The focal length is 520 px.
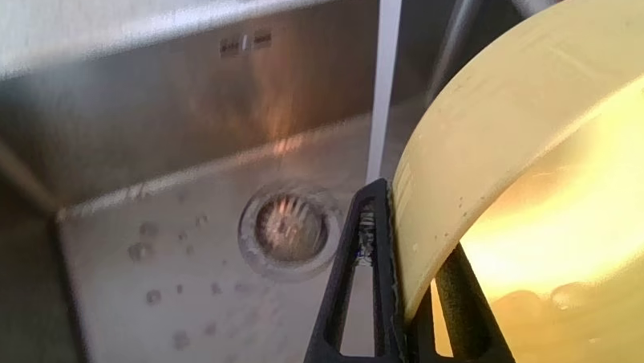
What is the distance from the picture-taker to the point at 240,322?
1.813 feet

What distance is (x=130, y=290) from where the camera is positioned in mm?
559

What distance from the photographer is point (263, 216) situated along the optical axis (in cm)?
61.4

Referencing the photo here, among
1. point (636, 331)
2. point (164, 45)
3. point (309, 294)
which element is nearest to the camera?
point (636, 331)

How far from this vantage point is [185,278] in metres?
0.572

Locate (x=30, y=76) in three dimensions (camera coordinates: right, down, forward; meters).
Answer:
(-0.231, -0.082, 0.427)

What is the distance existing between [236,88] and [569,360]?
415 millimetres

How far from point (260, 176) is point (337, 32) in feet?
0.648

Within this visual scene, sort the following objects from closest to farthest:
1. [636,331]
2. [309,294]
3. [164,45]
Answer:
[636,331], [164,45], [309,294]

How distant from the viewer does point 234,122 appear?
1.816ft

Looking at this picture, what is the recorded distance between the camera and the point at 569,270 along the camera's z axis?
0.587 feet

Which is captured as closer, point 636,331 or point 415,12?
point 636,331

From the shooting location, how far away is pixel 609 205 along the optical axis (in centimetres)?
17.2

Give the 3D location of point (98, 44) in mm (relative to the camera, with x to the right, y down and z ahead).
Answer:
(-179, -109, 434)

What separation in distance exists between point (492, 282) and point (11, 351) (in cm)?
34.8

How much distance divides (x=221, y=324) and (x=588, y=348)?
0.441 m

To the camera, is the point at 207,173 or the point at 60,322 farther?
the point at 207,173

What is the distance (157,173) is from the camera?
0.571m

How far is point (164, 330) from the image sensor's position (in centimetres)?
54.1

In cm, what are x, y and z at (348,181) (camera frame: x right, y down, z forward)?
(3.4, 0.1, 63.4)

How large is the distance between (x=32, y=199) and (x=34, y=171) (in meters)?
0.035

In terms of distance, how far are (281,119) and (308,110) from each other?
0.106ft

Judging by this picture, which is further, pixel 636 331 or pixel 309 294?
pixel 309 294
